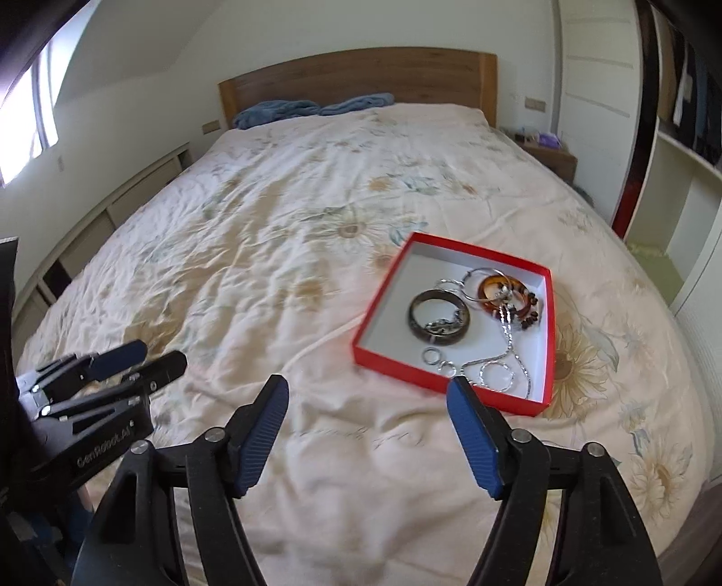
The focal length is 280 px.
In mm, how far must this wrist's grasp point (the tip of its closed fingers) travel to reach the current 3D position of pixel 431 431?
145

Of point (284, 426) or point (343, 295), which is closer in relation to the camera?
point (284, 426)

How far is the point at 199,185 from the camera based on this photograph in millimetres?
838

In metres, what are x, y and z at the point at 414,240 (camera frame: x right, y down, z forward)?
(0.067, -0.096, 0.391)

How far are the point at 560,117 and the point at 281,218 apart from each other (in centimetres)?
202.3

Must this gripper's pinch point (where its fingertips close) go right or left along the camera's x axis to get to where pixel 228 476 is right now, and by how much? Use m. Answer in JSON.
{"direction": "left", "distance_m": 0.040}

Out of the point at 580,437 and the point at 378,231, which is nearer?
the point at 580,437

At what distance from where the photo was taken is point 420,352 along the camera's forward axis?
299 mm

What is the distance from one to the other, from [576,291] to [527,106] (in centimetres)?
189.3

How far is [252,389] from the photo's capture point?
28.3 centimetres

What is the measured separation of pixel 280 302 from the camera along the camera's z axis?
37.3 cm

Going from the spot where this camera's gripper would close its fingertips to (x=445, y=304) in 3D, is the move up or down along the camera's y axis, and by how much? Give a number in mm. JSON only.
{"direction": "up", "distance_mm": 39}

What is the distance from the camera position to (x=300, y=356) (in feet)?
1.022

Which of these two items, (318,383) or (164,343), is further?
(164,343)

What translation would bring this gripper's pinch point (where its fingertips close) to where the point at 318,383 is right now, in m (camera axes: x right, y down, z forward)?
(-0.053, 0.044, 0.155)

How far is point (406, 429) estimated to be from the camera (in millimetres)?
240

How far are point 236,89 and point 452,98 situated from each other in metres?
1.468

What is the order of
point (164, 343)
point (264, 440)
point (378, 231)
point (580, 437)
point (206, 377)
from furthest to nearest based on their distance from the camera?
1. point (378, 231)
2. point (164, 343)
3. point (206, 377)
4. point (580, 437)
5. point (264, 440)

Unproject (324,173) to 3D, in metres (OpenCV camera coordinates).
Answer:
(-0.117, -0.360, 0.685)

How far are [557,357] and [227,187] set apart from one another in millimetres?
903

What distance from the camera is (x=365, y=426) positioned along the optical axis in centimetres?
24.9

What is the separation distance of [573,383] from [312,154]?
947mm

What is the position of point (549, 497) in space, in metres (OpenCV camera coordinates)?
(0.160, 0.168, 0.161)

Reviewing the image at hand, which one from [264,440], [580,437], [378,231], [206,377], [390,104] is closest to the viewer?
[264,440]

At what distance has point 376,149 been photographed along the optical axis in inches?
32.23

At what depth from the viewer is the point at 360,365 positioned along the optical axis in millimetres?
292

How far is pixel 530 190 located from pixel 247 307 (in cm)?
65.4
